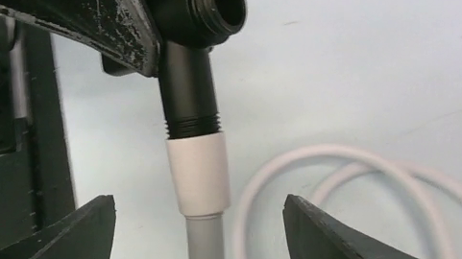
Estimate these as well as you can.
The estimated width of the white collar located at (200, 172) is 1.9 cm.
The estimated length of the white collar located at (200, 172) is 2.8 cm.
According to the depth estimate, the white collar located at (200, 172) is 13.0 cm from the camera.
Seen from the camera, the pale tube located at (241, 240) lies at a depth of 36.6 cm.
